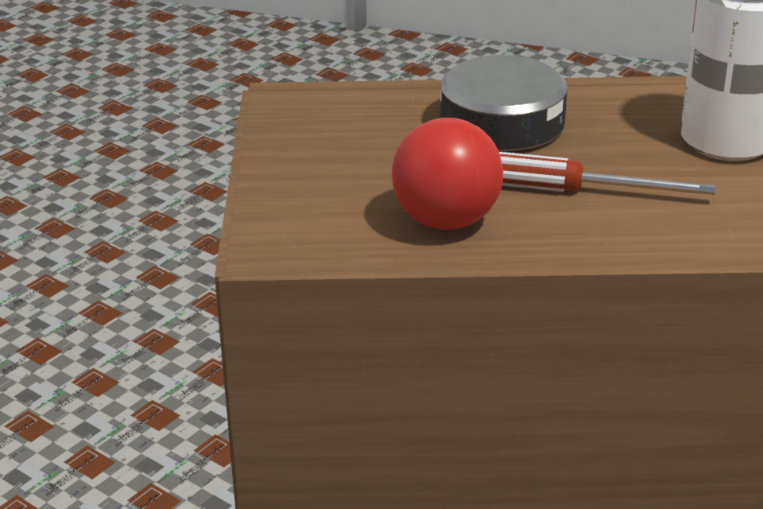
the ball seen at (447, 173) / the can seen at (507, 100) distance (inches):
5.1
the can seen at (507, 100)/the spot at pixel (191, 231) farther from lens:
spot at pixel (191, 231)
the spot at pixel (487, 258) distance from lens (inches):
32.6
Euclidean the screwdriver seen at (574, 176)–the spot at pixel (352, 296) (inches):
6.5
